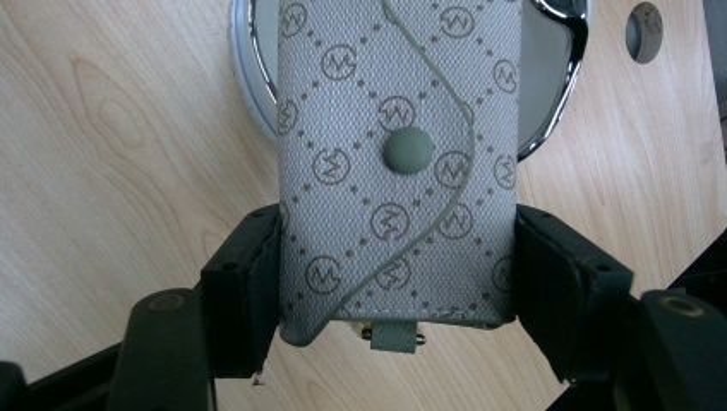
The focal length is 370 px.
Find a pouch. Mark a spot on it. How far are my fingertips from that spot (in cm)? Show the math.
Where the fingertips would meet: pixel (392, 226), depth ≈ 11.2 cm
Pouch: pixel (398, 154), depth ≈ 8.0 cm
Forward = object depth − fingertip depth = 8.0 − 11.2 = -3.2 cm
Right of the fingertips ≈ -0.1 cm
Down from the fingertips ≈ -1.7 cm
Distance = √(forward² + right² + down²) = √((-3.2)² + (-0.1)² + (-1.7)²) = 3.6 cm
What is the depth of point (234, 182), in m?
0.203
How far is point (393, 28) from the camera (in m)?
0.081
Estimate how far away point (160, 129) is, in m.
0.185
